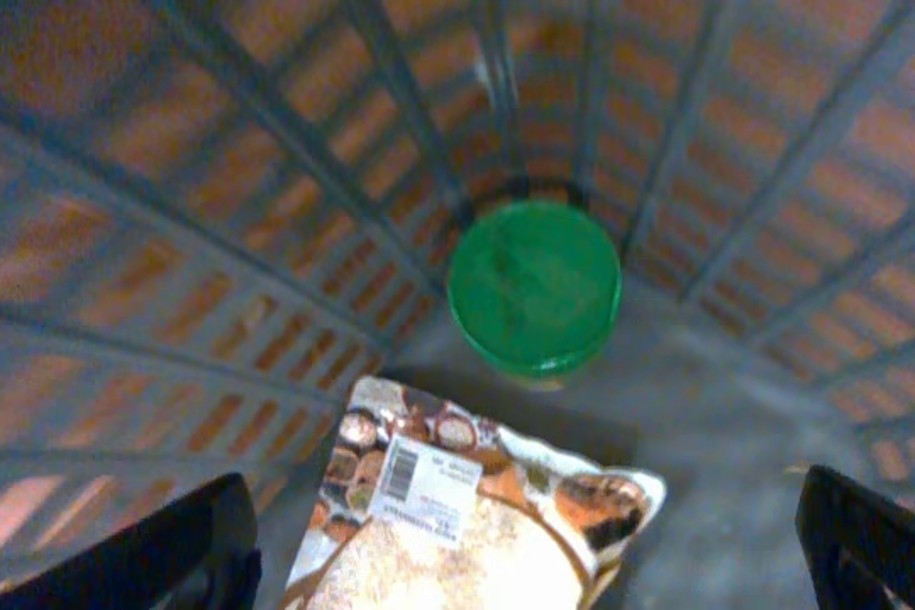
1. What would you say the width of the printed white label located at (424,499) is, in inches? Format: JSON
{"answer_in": 1.9}
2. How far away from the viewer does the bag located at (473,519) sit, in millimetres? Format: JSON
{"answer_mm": 251}
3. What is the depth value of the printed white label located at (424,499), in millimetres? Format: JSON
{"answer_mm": 257}
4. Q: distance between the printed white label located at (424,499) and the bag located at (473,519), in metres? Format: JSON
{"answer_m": 0.025}
